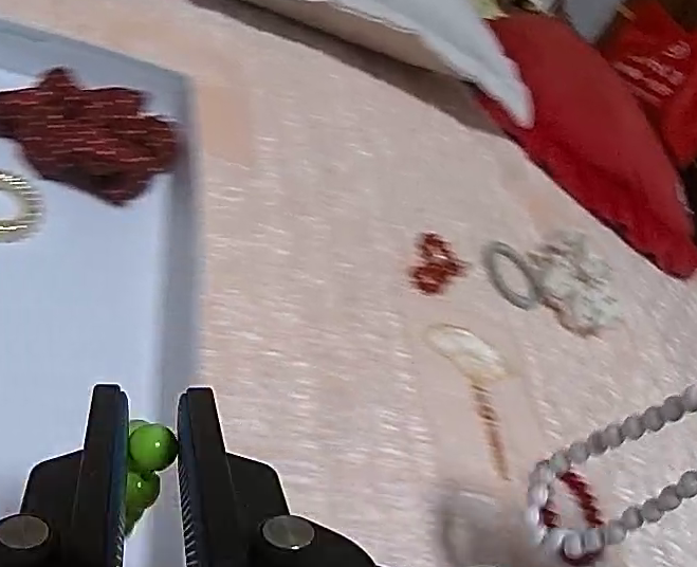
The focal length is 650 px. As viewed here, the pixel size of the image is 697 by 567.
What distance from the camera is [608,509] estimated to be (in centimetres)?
39.9

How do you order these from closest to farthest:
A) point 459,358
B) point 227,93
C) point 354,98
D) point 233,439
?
point 233,439
point 459,358
point 227,93
point 354,98

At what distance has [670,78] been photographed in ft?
4.185

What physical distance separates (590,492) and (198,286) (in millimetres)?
294

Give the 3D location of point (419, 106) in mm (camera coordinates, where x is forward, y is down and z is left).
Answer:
(605, -164, -73)

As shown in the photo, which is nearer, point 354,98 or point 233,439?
point 233,439

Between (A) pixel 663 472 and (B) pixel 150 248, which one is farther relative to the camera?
(A) pixel 663 472

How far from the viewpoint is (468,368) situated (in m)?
0.399

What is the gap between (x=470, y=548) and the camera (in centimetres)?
31.2

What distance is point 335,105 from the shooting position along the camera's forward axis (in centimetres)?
51.6

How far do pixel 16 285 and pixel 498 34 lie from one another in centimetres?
72.5

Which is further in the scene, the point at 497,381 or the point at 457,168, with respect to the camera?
the point at 457,168

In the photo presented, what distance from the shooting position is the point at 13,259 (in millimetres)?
256

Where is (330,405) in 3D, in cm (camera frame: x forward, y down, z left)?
(31.6, 5.9, 0.7)

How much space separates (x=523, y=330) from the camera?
0.463 m

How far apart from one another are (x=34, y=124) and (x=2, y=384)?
5.38 inches

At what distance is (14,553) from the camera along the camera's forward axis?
0.068 metres

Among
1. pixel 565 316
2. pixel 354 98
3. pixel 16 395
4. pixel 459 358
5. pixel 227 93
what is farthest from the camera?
pixel 354 98

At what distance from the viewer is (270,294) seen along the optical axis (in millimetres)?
341

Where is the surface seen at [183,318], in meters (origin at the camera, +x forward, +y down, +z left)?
(0.272, 0.015, 0.070)

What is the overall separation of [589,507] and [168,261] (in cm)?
30.4

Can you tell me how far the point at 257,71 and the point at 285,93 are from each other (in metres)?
0.029

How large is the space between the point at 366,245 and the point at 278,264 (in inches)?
3.05
